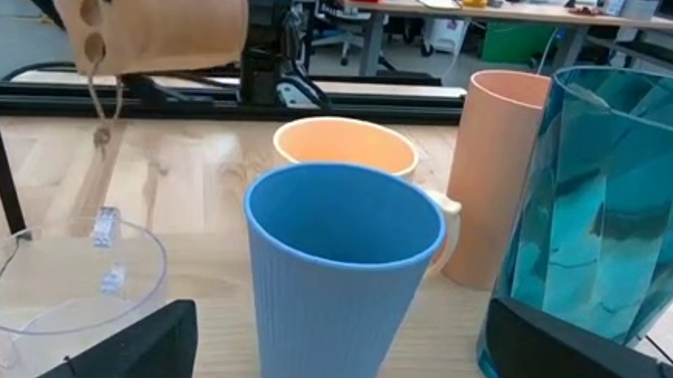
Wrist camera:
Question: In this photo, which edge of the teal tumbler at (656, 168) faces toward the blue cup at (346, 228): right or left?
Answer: left

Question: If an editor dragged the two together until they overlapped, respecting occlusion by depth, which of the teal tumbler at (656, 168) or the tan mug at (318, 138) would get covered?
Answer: the tan mug

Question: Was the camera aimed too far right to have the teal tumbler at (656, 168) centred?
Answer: no

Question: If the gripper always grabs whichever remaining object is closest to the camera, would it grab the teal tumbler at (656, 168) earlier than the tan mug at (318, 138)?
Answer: yes

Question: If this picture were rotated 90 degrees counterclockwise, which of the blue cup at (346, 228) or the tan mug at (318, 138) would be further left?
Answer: the tan mug

